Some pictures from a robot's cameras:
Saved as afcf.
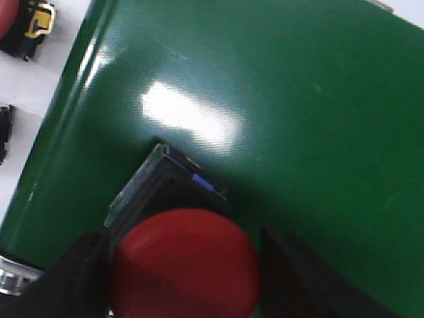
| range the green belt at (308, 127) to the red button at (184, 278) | 10.0 cm. |
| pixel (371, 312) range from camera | 8.4 cm. |
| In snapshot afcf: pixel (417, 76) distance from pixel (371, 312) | 14.4 cm. |
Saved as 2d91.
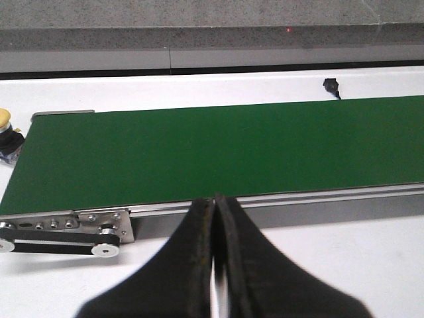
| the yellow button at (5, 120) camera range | 40.9 cm. |
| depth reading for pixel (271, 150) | 39.1 cm. |
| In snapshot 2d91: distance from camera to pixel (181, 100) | 55.9 cm. |
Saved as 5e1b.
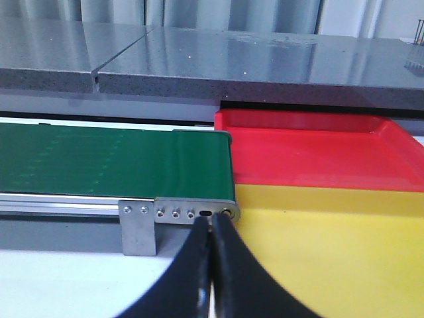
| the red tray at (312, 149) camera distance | 54.9 cm. |
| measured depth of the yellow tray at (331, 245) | 35.3 cm. |
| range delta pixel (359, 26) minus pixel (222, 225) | 100.2 cm. |
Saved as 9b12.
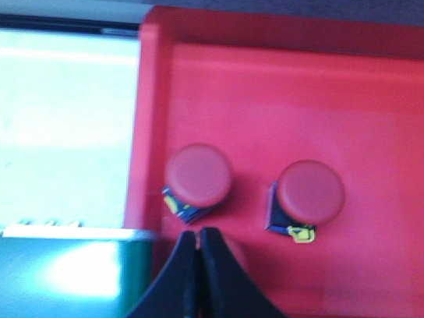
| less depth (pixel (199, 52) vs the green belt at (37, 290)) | The green belt at (37, 290). |
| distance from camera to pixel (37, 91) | 30.6 cm. |
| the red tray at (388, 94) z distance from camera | 33.2 cm. |
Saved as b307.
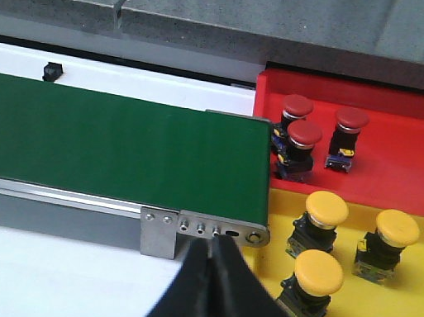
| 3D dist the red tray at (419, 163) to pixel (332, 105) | 14.9 cm. |
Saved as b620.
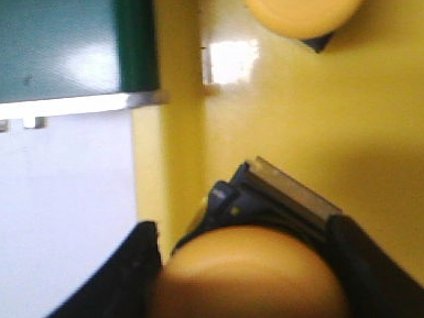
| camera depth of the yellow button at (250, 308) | 9.0 cm. |
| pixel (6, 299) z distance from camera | 27.1 cm. |
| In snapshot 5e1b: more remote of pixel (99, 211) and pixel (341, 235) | Pixel (341, 235). |
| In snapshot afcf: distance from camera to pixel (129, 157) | 18.5 cm. |
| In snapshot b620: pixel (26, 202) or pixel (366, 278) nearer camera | Pixel (366, 278). |
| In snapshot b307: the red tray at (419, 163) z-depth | 54.1 cm. |
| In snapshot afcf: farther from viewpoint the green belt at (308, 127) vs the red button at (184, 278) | The green belt. |
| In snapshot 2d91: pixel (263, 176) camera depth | 36.3 cm. |
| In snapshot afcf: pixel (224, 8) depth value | 18.3 cm. |
